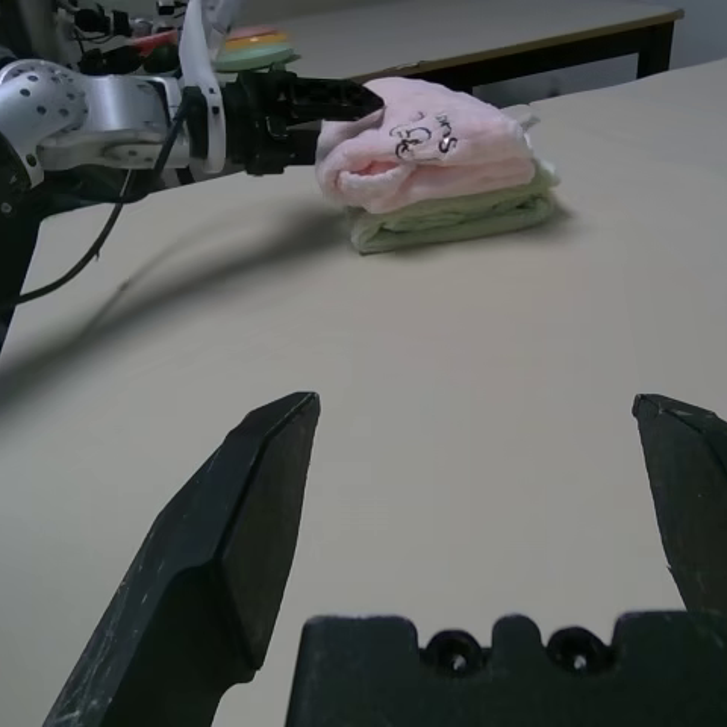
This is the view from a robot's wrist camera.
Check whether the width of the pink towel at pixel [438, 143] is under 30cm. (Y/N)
Y
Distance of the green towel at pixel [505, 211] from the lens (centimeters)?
49.0
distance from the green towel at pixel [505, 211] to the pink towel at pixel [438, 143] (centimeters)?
9.0
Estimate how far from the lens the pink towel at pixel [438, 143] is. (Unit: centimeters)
43.0
